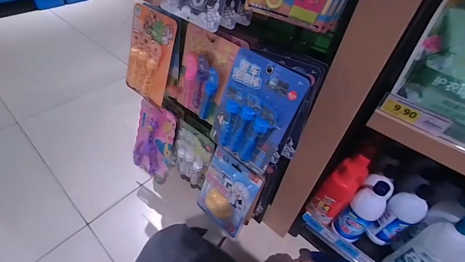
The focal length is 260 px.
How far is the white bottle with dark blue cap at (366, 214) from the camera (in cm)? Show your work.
Endpoints: (389, 181), (341, 238)
Physical size ≈ 17.7 cm
Apparent size = sqrt((389 - 341)^2 + (238 - 181)^2) = 75 px
Distance from the camera = focal length * physical size / apparent size = 260 * 17.7 / 75 = 61.4 cm
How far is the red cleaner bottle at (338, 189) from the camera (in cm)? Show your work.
Endpoints: (365, 156), (315, 218)
Physical size ≈ 19.9 cm
Apparent size = sqrt((365 - 315)^2 + (218 - 156)^2) = 80 px
Distance from the camera = focal length * physical size / apparent size = 260 * 19.9 / 80 = 64.7 cm
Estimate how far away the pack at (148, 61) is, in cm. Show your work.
Endpoints: (158, 11), (140, 95)
Physical size ≈ 20.4 cm
Apparent size = sqrt((158 - 140)^2 + (95 - 11)^2) = 86 px
Distance from the camera = focal length * physical size / apparent size = 260 * 20.4 / 86 = 61.7 cm
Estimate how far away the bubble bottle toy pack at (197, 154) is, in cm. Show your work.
Endpoints: (194, 127), (194, 188)
Physical size ≈ 17.1 cm
Apparent size = 188 - 127 = 61 px
Distance from the camera = focal length * physical size / apparent size = 260 * 17.1 / 61 = 72.9 cm
